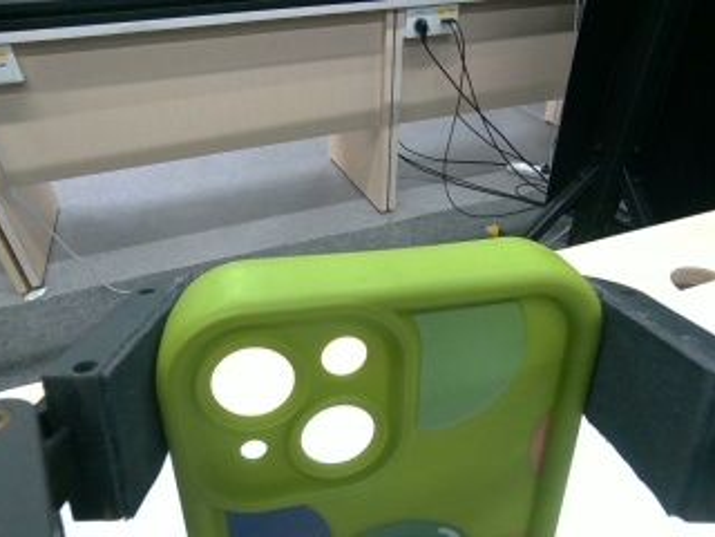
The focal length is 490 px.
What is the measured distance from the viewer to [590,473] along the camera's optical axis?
251 millimetres

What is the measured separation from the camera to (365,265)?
0.281 ft

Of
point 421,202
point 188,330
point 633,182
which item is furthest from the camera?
point 421,202

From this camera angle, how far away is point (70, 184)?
2.06m

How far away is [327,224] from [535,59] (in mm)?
895

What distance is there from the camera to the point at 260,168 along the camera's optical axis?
2168 mm

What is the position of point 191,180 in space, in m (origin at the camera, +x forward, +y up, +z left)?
(2.088, 0.386, 0.729)

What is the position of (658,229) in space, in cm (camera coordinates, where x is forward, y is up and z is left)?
(46.9, 3.7, -28.5)

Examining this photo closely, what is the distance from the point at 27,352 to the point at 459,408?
1.48m

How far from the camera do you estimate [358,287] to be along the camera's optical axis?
0.08 meters

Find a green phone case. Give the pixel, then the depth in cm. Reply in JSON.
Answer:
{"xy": [380, 381], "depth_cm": 8.7}

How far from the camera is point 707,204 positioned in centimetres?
122.4

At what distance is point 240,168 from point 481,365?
2207 millimetres

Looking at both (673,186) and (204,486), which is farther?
(673,186)

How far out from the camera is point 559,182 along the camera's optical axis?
141.6 centimetres

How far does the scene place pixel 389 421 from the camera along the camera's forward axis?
0.295ft

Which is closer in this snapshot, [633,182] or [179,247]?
[633,182]

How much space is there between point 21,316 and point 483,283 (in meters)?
1.64
